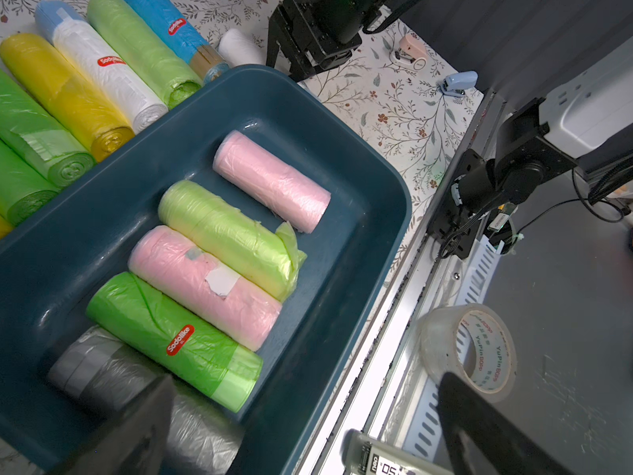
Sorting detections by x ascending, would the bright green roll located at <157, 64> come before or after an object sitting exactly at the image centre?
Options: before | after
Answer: before
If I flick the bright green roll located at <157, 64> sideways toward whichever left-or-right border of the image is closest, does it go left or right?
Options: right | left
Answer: left
